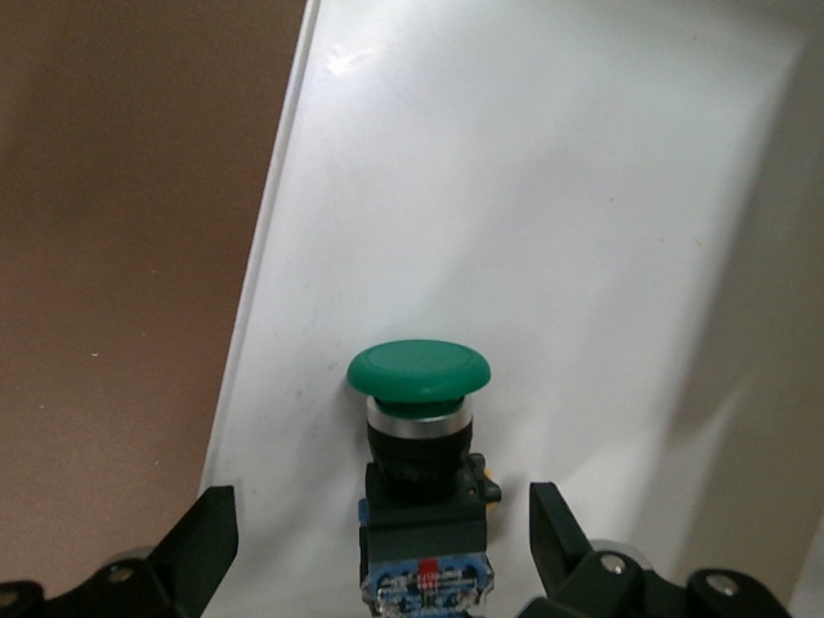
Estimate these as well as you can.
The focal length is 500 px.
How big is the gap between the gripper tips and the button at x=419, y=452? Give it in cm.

4.7

